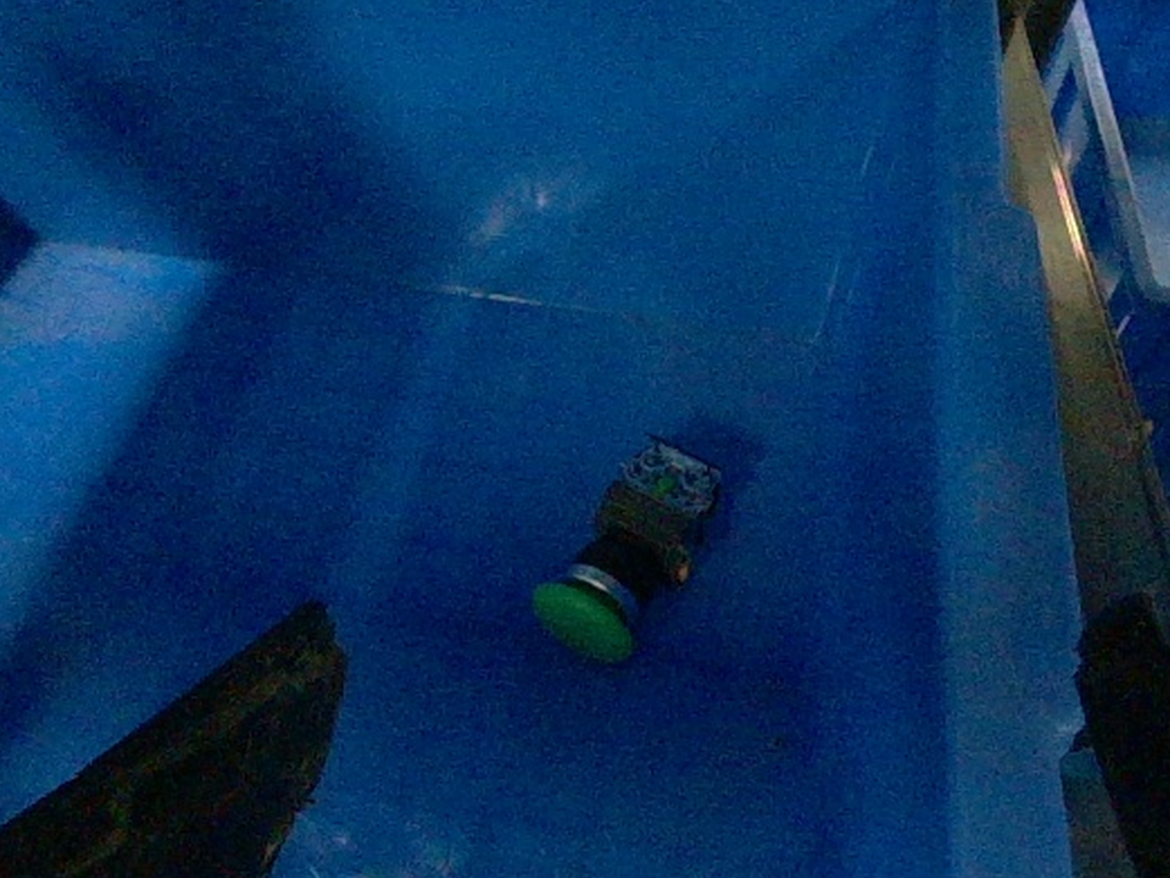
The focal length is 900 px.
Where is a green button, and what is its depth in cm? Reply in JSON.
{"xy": [576, 614], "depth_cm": 29.3}
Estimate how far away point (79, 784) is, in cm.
7.2
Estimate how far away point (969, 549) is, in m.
0.15
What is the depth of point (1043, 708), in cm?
13.6
